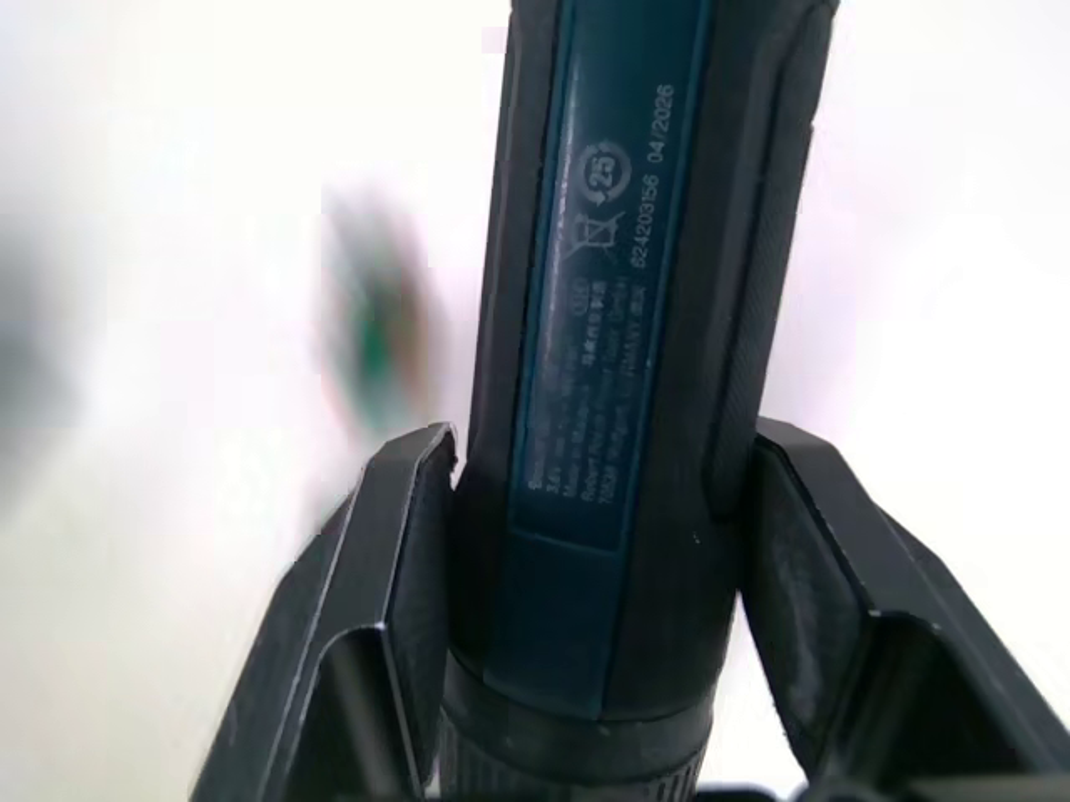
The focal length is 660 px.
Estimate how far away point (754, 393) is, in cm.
7.4
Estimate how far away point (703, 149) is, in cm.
6.4
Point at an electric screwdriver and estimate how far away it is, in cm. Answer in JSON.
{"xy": [659, 116], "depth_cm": 6.4}
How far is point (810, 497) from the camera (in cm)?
6.9
